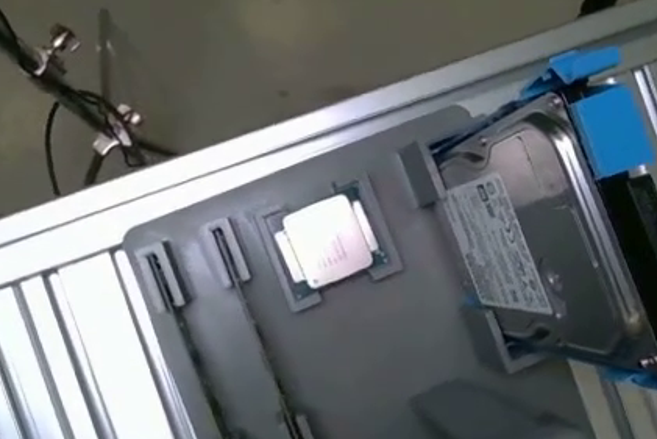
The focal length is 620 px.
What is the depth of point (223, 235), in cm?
31.8
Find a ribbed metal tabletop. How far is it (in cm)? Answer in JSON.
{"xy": [10, 433], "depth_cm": 33.8}
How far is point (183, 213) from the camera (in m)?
0.339
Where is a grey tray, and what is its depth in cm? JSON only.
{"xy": [400, 367], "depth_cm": 34.1}
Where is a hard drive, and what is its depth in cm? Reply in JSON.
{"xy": [539, 246], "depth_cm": 23.7}
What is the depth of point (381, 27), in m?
1.227
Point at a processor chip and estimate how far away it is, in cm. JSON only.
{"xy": [326, 241], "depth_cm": 32.8}
